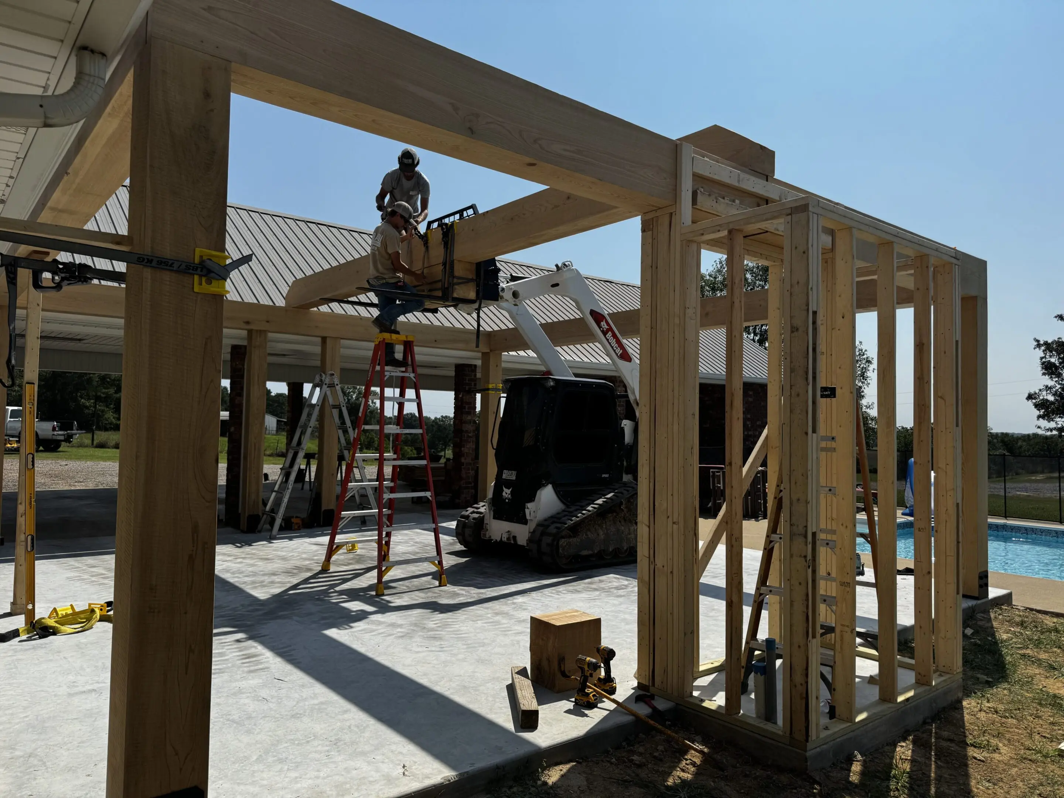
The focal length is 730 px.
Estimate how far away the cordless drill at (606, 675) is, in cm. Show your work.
Edges: (605, 645), (605, 693)
True span ≈ 28.4 cm
Span in pixels = 693 − 645 = 48 px
Depth = focal length × true span ÷ span in pixels = 730 × 28.4 ÷ 48 = 431.9 cm
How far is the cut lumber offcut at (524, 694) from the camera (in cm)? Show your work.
Edges: (519, 666), (531, 730)
True span ≈ 35.5 cm
Span in pixels = √((531 − 519)² + (730 − 666)²) = 65 px
Depth = focal length × true span ÷ span in pixels = 730 × 35.5 ÷ 65 = 398.7 cm
